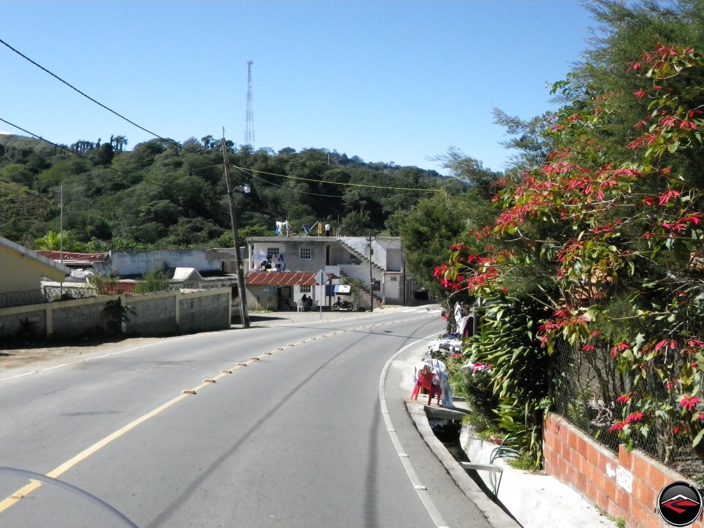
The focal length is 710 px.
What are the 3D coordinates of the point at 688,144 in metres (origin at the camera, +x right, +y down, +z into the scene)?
(2.70, -0.96, 5.67)

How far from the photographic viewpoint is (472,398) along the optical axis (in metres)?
11.8

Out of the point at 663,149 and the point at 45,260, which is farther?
the point at 45,260

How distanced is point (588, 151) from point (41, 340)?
20.0 m

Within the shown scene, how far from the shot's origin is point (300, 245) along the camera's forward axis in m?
64.3

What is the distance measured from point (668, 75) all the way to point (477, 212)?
5180mm

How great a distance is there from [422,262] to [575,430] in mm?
15505

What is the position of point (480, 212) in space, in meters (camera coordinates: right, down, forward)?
(2.00, -0.81, 10.98)

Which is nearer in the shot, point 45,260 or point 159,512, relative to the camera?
point 159,512

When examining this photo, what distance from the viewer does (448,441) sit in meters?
14.1

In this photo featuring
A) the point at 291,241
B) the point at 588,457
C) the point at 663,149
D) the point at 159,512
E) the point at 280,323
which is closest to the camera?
the point at 663,149

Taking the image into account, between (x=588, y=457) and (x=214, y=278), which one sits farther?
(x=214, y=278)

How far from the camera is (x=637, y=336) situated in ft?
20.1

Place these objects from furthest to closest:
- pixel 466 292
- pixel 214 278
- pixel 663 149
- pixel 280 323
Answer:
pixel 214 278, pixel 280 323, pixel 466 292, pixel 663 149

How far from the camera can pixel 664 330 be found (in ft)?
20.3

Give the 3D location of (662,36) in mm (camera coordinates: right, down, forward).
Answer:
(2811, -2056, 6395)

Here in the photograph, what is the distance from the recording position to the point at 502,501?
9594mm

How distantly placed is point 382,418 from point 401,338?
18738 mm

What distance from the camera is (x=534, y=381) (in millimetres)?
9852

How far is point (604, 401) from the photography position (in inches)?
333

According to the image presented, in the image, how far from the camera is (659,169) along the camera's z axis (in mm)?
6062

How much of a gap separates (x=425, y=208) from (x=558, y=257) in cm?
1683

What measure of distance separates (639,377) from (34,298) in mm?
22744
